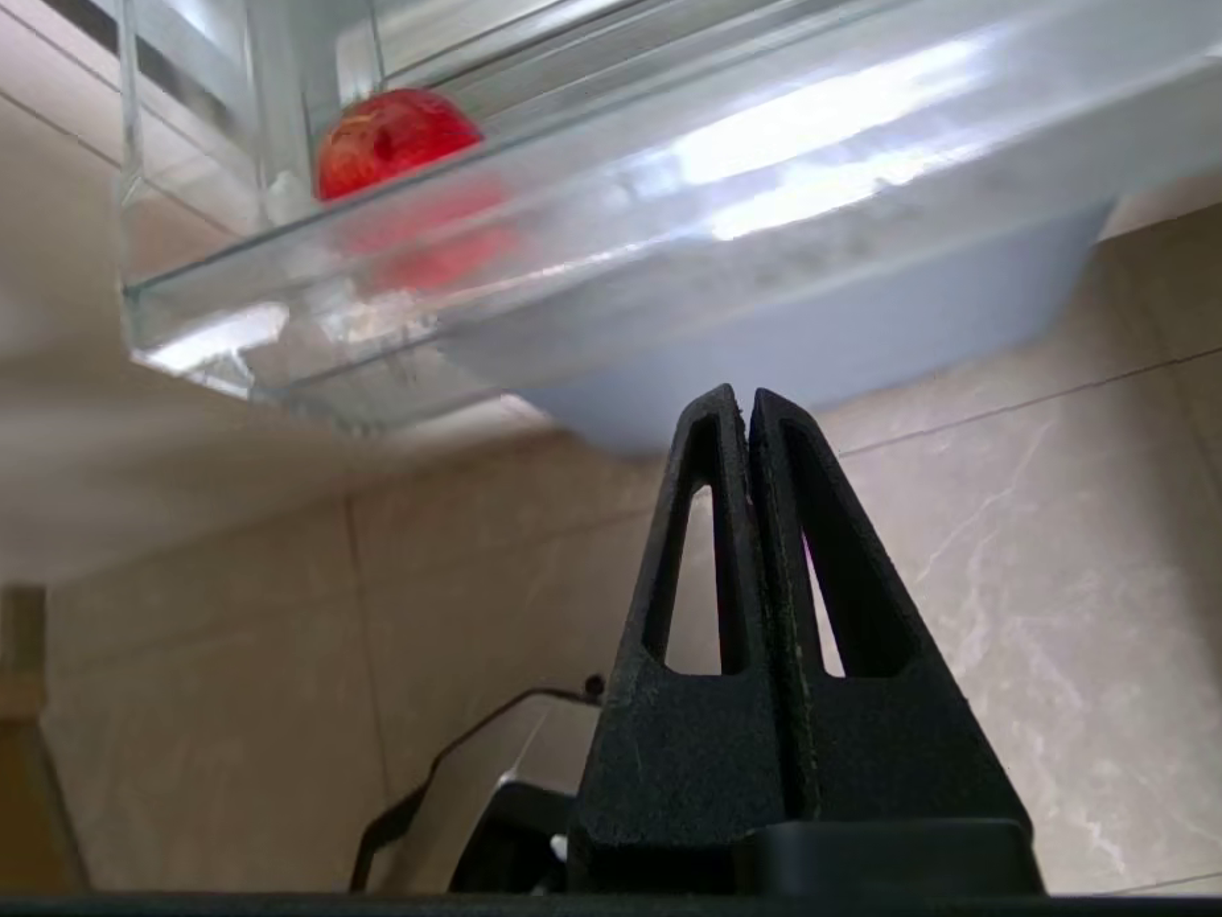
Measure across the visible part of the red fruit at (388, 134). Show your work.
Physical size ≈ 6.0 cm
Opposite edges: (317, 161), (456, 109)
Apparent size = √((456 - 317)² + (161 - 109)²) = 148 px
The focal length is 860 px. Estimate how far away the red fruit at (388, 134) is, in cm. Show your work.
Depth = focal length · physical size / apparent size = 860 · 6.0 / 148 = 34.9 cm
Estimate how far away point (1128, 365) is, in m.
1.124
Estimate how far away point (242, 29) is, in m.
0.401
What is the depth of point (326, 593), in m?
1.349
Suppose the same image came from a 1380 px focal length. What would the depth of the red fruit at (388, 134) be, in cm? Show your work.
Depth = focal length · physical size / apparent size = 1380 · 6.0 / 148 = 55.9 cm
